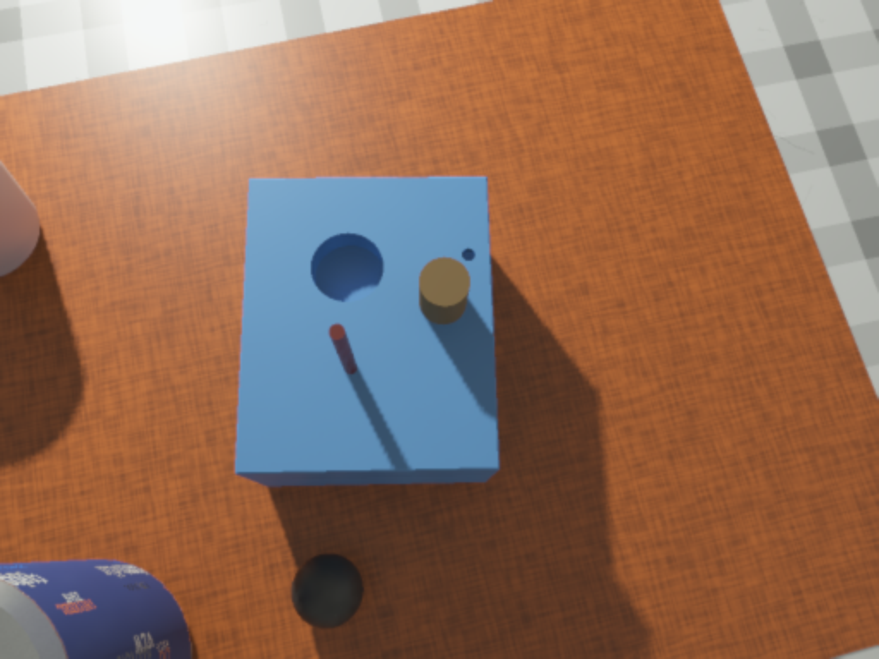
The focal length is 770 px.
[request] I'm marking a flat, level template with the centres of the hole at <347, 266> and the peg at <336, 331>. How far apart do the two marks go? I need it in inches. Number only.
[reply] 1.4
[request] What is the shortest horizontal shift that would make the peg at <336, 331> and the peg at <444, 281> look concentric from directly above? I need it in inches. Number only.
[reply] 1.6
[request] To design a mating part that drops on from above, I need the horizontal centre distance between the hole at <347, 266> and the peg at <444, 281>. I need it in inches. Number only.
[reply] 1.4
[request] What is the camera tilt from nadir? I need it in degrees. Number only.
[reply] 16
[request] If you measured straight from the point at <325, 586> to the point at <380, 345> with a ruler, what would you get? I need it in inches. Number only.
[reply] 3.4
